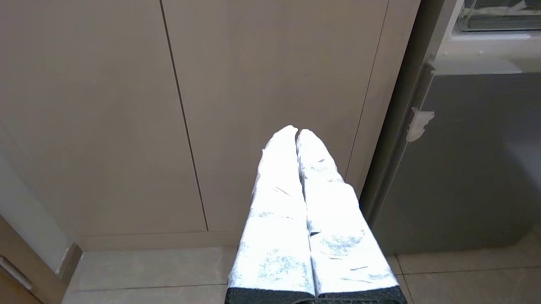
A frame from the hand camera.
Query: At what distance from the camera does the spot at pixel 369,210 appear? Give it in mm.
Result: 1064 millimetres.
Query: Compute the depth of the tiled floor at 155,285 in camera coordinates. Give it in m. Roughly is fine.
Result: 1.13 metres.
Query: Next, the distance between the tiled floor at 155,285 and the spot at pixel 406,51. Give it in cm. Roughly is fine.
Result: 107 centimetres.
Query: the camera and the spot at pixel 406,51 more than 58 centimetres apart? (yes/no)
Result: Yes.
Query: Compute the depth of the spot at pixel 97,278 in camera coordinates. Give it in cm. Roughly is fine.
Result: 114 centimetres.
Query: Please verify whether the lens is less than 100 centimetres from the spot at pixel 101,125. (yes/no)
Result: Yes.
